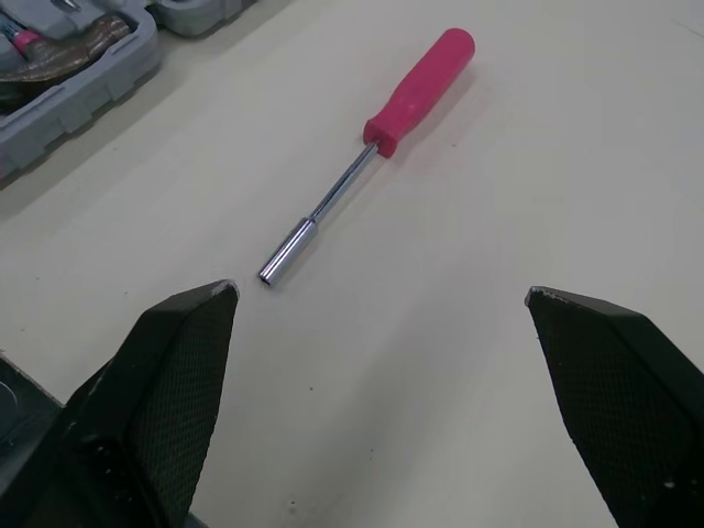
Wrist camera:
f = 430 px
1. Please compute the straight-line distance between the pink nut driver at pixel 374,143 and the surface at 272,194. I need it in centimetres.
The distance separating the pink nut driver at pixel 374,143 and the surface at 272,194 is roughly 5.7 centimeters.
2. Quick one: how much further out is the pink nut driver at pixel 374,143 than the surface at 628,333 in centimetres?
The depth of the pink nut driver at pixel 374,143 minus the depth of the surface at 628,333 comes out to 14.5 centimeters.
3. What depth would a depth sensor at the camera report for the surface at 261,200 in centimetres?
The image puts the surface at 261,200 at a depth of 20.1 centimeters.
